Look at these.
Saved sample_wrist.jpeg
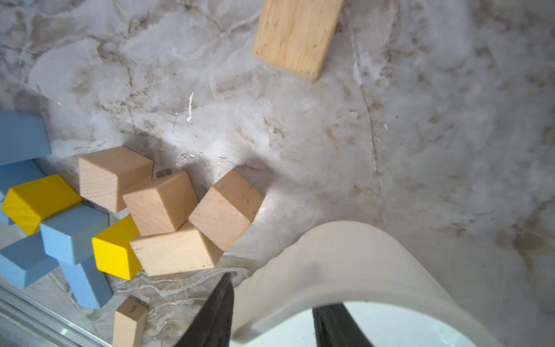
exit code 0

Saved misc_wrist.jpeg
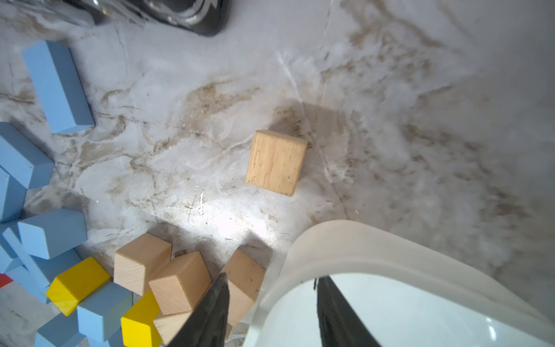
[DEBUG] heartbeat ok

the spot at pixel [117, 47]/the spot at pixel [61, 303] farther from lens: spot at pixel [61, 303]
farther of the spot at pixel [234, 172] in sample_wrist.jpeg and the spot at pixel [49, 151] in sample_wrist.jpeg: spot at pixel [49, 151] in sample_wrist.jpeg
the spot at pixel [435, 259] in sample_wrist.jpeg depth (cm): 12.5
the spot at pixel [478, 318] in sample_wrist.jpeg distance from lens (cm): 13.2
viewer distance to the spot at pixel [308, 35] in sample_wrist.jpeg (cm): 7.6
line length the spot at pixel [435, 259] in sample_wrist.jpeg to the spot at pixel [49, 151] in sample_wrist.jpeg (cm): 30.5
